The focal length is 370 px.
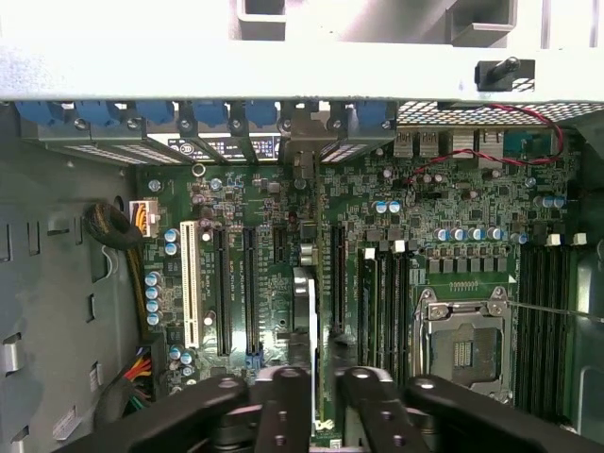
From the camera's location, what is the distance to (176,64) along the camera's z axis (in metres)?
0.106

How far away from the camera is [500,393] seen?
0.281m

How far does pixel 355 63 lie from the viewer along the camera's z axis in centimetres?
11.0

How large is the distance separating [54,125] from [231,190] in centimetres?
12.5

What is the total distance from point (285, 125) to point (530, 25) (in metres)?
0.256

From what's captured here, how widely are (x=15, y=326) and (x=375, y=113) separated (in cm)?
16.2

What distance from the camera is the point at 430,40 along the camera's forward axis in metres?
0.275

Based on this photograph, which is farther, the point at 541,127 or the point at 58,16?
the point at 58,16

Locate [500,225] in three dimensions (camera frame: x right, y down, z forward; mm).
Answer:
(148, -4, 274)

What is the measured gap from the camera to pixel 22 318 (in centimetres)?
14.6

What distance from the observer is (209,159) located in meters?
0.237

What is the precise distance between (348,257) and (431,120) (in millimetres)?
106

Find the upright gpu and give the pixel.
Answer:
[304,312]

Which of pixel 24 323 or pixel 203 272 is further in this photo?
pixel 203 272

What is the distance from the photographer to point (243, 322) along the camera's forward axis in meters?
0.266

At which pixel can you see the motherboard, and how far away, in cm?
(453, 217), 27.1 cm

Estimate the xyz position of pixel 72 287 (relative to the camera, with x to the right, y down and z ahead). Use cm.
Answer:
(-11.3, 2.8, 18.2)

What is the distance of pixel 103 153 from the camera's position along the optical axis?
183mm

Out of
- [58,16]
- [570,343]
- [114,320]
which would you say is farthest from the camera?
[570,343]
